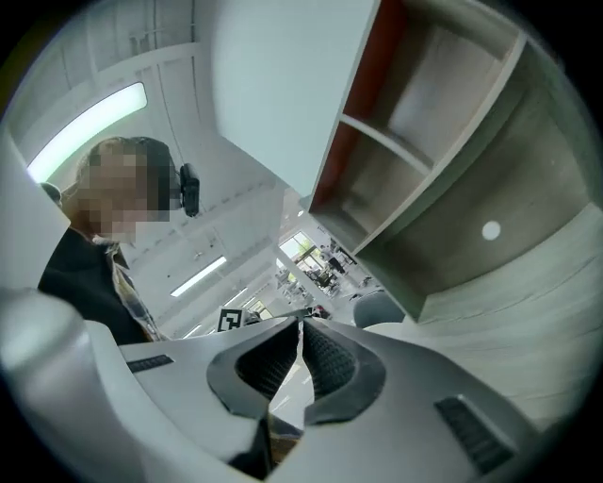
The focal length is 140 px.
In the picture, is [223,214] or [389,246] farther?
[223,214]

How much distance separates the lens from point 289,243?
167.59 inches

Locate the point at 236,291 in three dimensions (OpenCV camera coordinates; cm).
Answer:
(-211.3, 148.7, 422.5)

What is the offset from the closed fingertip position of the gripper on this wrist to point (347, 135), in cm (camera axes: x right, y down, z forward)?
(11.7, -32.4, 18.5)

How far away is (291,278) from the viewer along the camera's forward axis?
13.531ft

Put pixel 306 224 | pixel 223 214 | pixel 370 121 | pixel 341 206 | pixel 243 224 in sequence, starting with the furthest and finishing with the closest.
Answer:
pixel 306 224 > pixel 243 224 > pixel 223 214 > pixel 341 206 > pixel 370 121

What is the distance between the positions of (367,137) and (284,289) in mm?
4295

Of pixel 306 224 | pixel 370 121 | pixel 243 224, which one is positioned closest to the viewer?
pixel 370 121

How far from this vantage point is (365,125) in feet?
0.694

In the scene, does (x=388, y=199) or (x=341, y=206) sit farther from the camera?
(x=341, y=206)

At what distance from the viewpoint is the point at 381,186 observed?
383 mm

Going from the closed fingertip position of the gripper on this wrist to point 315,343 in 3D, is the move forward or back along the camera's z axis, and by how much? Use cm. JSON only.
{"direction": "back", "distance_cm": 2.2}

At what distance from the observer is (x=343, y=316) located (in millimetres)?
2832

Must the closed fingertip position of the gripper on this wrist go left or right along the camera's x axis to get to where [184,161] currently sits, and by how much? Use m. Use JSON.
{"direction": "left", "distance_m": 1.328}

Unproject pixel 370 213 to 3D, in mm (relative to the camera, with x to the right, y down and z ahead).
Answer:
(239, -109, 463)

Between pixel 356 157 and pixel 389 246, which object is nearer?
pixel 356 157

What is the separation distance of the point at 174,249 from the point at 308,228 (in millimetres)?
3173

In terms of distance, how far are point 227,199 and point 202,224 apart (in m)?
0.567

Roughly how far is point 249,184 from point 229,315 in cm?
239.7

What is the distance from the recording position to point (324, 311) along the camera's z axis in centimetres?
351.8

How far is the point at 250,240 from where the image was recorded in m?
3.410

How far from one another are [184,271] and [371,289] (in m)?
3.543

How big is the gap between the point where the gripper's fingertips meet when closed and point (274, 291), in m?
4.662

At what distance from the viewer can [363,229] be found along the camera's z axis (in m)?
0.507

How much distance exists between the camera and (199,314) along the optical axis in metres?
3.626

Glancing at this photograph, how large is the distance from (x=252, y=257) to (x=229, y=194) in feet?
6.495

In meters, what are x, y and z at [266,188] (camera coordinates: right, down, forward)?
(-0.659, -1.030, 2.432)
